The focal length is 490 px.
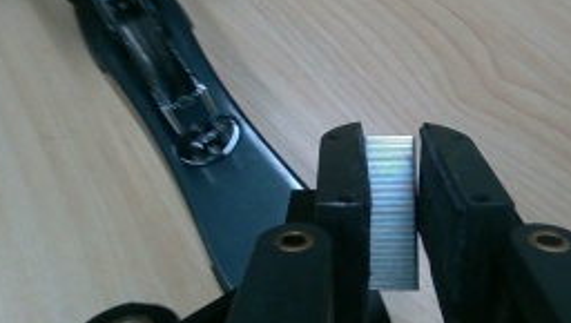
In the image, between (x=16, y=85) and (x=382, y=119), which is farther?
(x=16, y=85)

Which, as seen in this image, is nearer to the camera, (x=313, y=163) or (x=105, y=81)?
(x=313, y=163)

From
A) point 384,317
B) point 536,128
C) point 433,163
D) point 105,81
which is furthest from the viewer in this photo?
point 105,81

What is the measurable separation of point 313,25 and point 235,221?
0.122 m

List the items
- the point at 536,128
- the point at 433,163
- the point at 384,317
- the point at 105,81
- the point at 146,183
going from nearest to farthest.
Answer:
the point at 433,163, the point at 384,317, the point at 536,128, the point at 146,183, the point at 105,81

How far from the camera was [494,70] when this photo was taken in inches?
9.00

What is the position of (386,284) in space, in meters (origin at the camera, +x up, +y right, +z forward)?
(-0.024, 0.020, 0.095)

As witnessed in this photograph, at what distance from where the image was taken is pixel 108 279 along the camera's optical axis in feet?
0.705

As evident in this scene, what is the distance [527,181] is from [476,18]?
98mm

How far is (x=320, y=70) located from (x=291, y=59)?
1.8cm

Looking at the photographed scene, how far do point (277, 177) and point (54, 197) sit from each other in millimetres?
107

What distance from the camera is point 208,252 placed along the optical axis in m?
0.200

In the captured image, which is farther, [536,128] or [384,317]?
[536,128]

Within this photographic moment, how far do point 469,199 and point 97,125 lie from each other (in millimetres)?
221

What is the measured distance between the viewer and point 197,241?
0.215m

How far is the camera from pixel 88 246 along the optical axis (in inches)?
8.81

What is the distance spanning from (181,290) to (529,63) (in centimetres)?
19.3

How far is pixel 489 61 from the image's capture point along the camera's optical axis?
0.759ft

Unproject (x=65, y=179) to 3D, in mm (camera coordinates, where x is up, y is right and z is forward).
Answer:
(-8, -102, 243)

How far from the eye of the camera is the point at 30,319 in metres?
0.213

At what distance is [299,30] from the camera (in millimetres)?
263

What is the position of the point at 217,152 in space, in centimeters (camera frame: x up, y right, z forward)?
(0.4, -2.8, 21.5)

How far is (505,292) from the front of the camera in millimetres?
70
